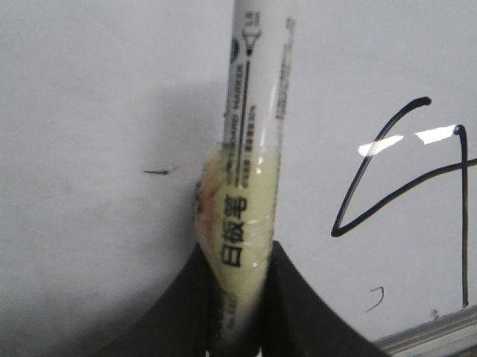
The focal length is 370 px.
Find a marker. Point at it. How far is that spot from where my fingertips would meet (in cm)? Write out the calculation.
Where the fingertips would meet: pixel (237, 268), depth ≈ 11.6 cm
Marker: pixel (235, 197), depth ≈ 9.6 cm
Forward = object depth - fingertip depth = 9.6 - 11.6 = -2.0 cm
Right of the fingertips ≈ 0.0 cm
Down from the fingertips ≈ -2.4 cm
Straight-line distance = √(forward² + right² + down²) = √((-2.0)² + 0.0² + (-2.4)²) = 3.1 cm
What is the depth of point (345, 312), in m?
0.181
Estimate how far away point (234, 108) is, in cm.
9.5
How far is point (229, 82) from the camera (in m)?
0.097
